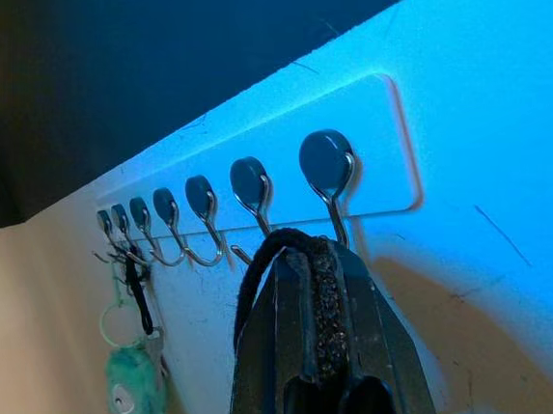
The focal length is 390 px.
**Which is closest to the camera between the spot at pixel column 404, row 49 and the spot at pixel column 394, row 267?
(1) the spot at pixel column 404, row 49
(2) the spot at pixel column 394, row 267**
1

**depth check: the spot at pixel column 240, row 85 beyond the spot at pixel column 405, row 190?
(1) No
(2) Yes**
2

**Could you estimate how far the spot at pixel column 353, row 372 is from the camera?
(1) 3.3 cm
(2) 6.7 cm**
2

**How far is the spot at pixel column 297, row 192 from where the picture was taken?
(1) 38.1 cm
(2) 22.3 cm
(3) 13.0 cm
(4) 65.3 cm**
3

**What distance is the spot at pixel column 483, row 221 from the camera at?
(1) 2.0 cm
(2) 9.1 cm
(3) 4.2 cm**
2

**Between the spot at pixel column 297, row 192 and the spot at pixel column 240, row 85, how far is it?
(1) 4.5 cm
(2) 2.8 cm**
1

